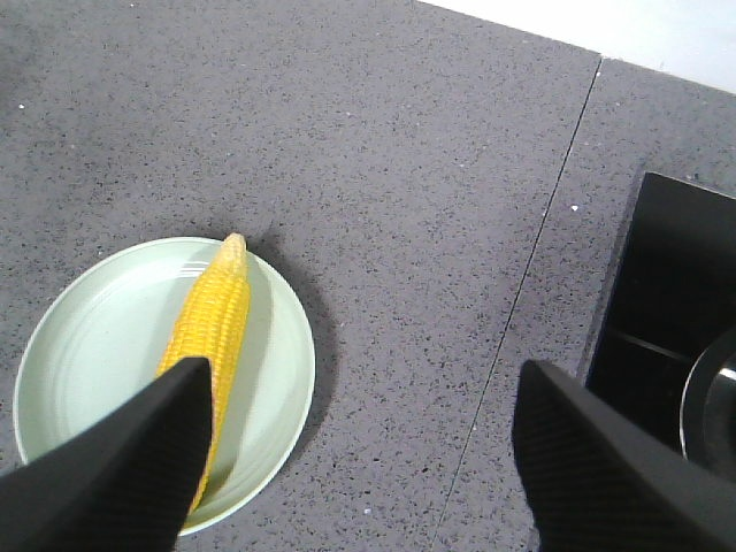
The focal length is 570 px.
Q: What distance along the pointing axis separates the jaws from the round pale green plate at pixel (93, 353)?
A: 9.7 in
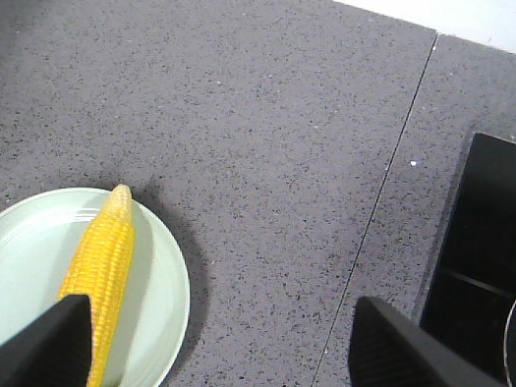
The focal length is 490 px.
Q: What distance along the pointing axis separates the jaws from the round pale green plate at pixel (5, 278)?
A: 10.1 in
